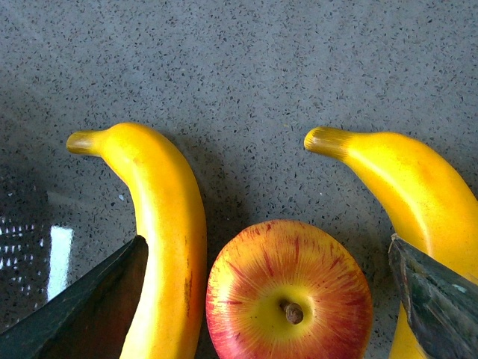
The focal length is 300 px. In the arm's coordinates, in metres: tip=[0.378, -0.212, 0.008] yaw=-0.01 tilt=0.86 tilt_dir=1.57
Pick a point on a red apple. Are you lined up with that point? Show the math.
Red apple: pixel (289, 291)
Going straight down, the gripper lands at: (259, 251)
Offset right in the image ≈ 0.011 m
Offset up in the image ≈ -0.015 m
Image right, in the arm's axes = (cos(yaw), sin(yaw)) = (cos(-0.01), sin(-0.01)) = (1.000, -0.010)
Image up, in the arm's axes = (-sin(yaw), cos(yaw)) = (0.010, 1.000)
Move = offset right × image right + offset up × image up = 0.011 × (1.000, -0.010) + (-0.015) × (0.010, 1.000) = (0.011, -0.015) m
Target = tip + move = (0.378, -0.212) + (0.011, -0.015) = (0.389, -0.227) m
Length of the move = √(0.011² + (-0.015)²) = 0.019 m
Lined up (within 0.02 m)? 0.019 < 0.02, so yes
